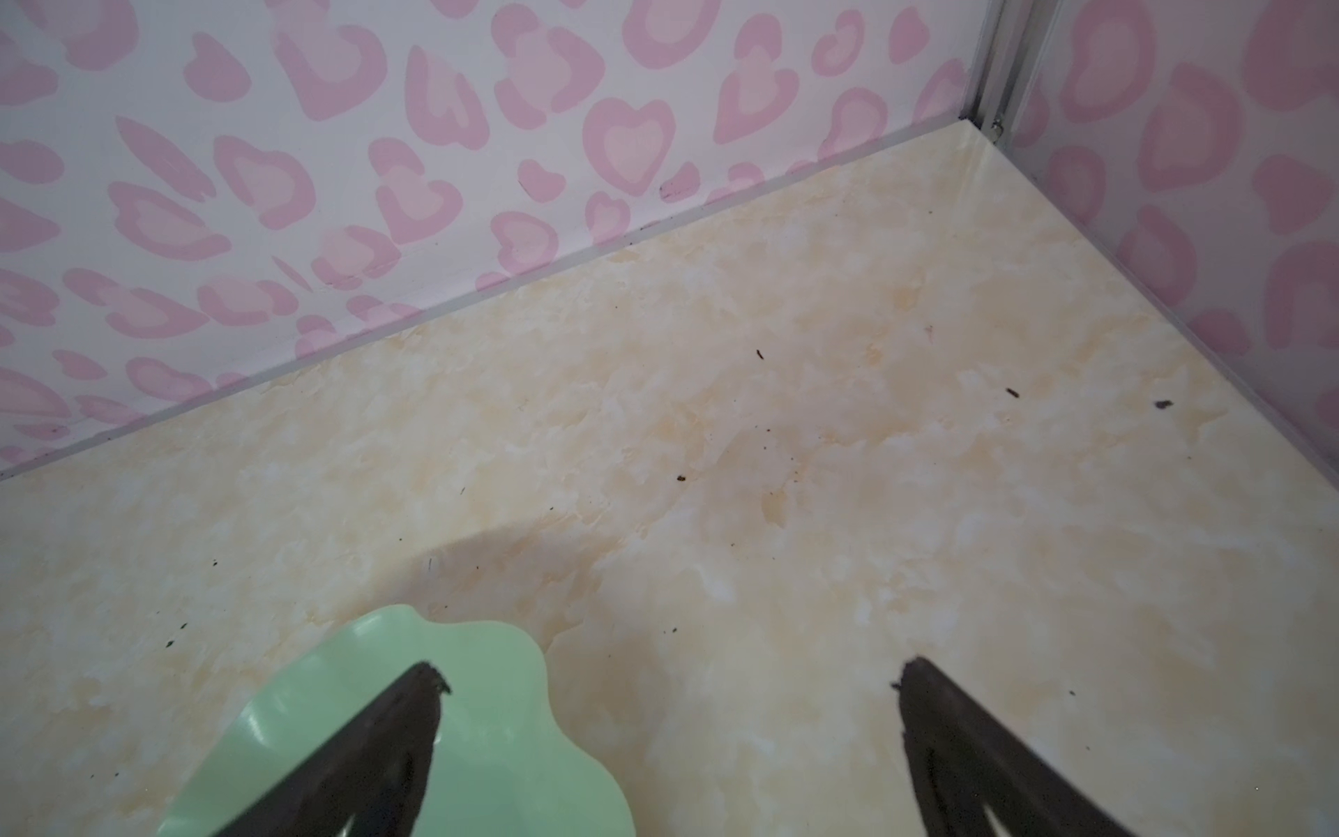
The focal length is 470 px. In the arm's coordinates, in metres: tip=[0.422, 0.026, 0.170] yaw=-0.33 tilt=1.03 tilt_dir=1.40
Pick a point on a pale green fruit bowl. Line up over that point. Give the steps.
Pale green fruit bowl: at (513, 780)
Where the gripper would land: (746, 707)
Gap right in the picture ≈ -0.114 m
Gap up in the picture ≈ -0.028 m
Picture right, in the arm's axes = (cos(yaw), sin(yaw)) = (cos(-0.33), sin(-0.33)) = (0.946, -0.324)
Picture up, in the arm's axes = (-sin(yaw), cos(yaw)) = (0.324, 0.946)
Move = gap right × picture right + gap up × picture up = -0.114 × (0.946, -0.324) + (-0.028) × (0.324, 0.946) = (-0.117, 0.010) m
New position = tip + move = (0.422, 0.026) + (-0.117, 0.010) = (0.305, 0.036) m
Distance to move = √((-0.117)² + 0.010²) = 0.117 m
Already lined up (within 0.02 m)? 0.117 ≥ 0.02, so no
